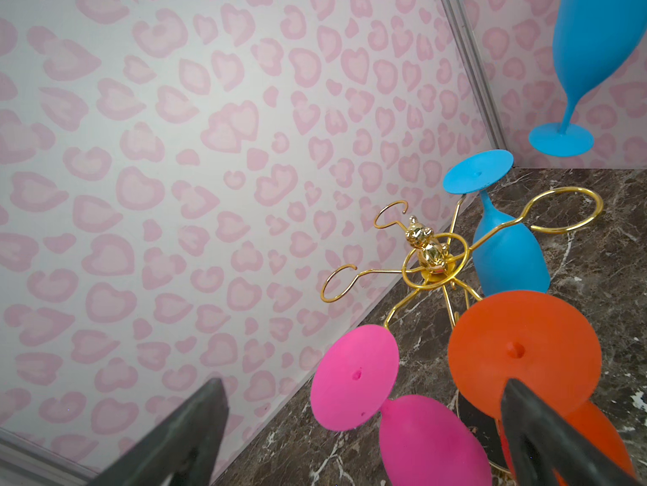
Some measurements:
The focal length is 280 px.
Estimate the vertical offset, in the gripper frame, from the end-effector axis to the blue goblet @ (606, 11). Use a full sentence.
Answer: From the hand camera's perspective, the blue goblet @ (606, 11) is offset from the gripper centerline by 5.4in up.
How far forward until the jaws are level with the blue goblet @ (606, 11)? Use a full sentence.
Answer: Depth-wise, along the approach, the blue goblet @ (606, 11) lies in front of the fingers by 9.3in.
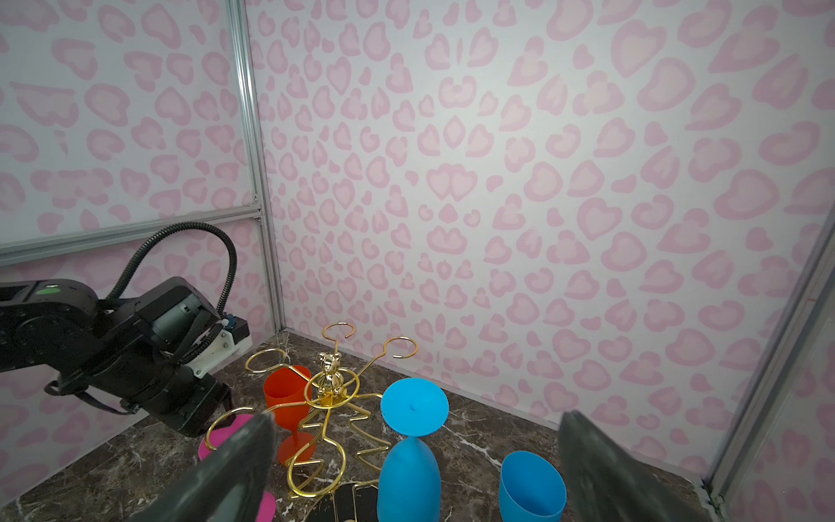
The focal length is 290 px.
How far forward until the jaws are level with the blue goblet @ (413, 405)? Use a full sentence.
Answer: Depth-wise, along the approach, the blue goblet @ (413, 405) lies in front of the fingers by 6.5in.
